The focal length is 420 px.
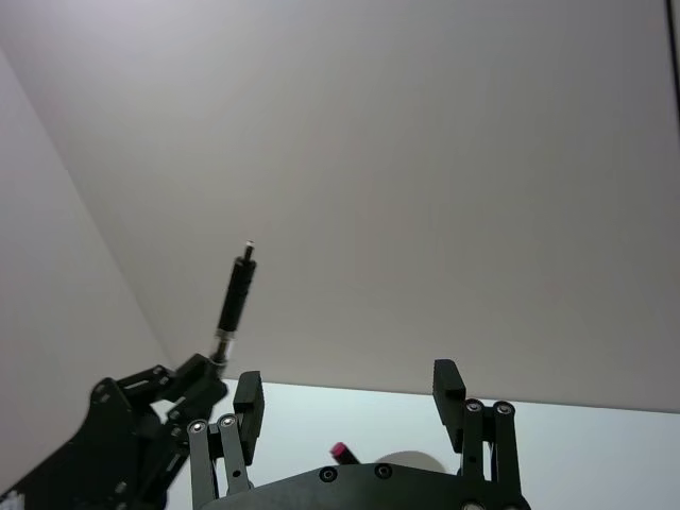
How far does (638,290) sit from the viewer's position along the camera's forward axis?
1.333 feet

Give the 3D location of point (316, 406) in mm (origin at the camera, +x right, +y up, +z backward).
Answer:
(-37, -251, -695)

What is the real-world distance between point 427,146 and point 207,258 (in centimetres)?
45.9

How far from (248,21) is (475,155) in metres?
0.315

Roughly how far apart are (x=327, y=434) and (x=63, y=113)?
29.90 inches

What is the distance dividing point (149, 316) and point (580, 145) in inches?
36.13

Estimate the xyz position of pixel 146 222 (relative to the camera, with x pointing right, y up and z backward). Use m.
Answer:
(-0.370, 0.063, -0.804)

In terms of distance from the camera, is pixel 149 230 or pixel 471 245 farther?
pixel 149 230

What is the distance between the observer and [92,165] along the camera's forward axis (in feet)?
2.673

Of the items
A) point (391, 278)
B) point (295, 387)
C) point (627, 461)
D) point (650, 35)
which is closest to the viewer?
point (650, 35)

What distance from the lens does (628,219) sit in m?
0.384

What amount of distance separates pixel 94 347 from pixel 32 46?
1.885 ft

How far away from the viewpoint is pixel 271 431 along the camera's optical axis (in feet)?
2.227

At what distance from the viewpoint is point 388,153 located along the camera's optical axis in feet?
1.584

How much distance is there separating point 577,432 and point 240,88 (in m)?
0.581

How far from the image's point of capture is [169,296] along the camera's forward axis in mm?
881

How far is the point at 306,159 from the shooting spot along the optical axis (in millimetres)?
547

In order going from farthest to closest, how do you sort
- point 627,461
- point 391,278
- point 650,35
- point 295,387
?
point 295,387 > point 391,278 > point 627,461 > point 650,35

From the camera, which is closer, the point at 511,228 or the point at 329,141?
the point at 511,228

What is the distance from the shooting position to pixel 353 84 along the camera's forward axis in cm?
46.8

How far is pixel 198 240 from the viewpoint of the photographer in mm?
738

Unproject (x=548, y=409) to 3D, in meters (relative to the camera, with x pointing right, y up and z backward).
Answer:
(0.256, -0.188, -0.505)

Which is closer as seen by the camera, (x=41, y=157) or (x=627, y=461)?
(x=627, y=461)
